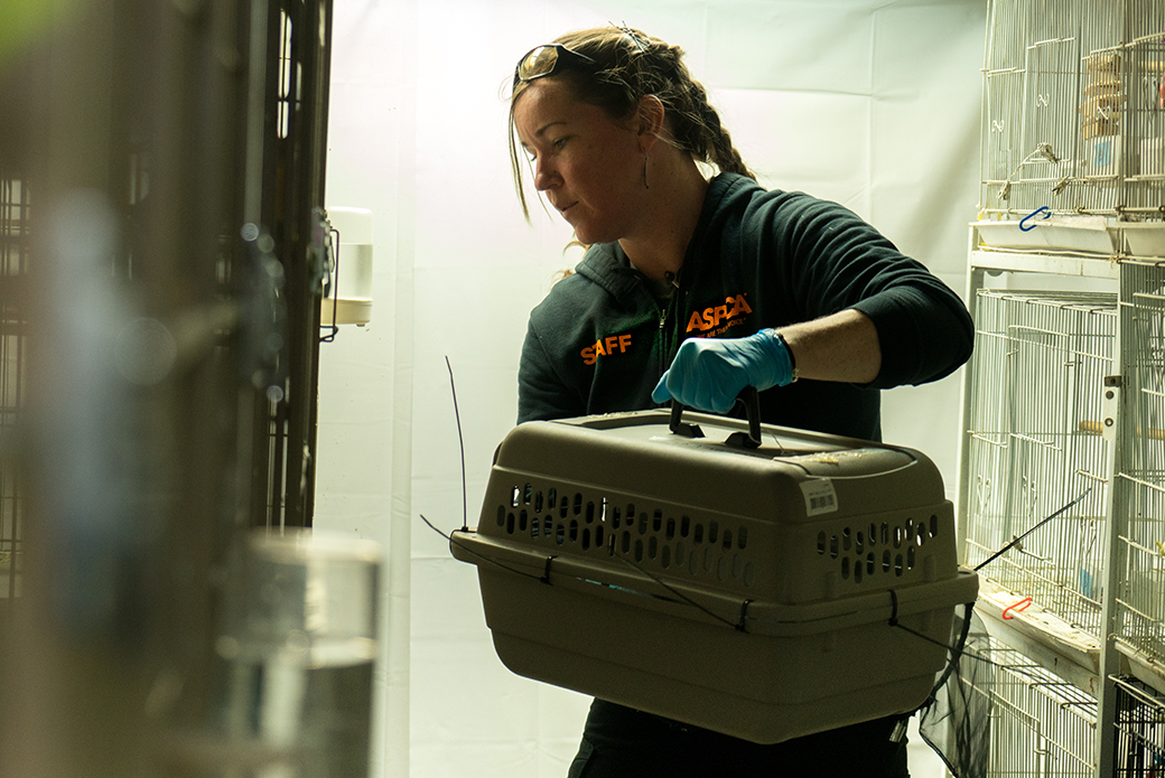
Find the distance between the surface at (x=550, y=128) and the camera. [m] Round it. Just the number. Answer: 1.9
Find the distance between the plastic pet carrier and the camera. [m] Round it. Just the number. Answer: 1.4
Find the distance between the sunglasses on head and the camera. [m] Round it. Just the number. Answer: 1.9
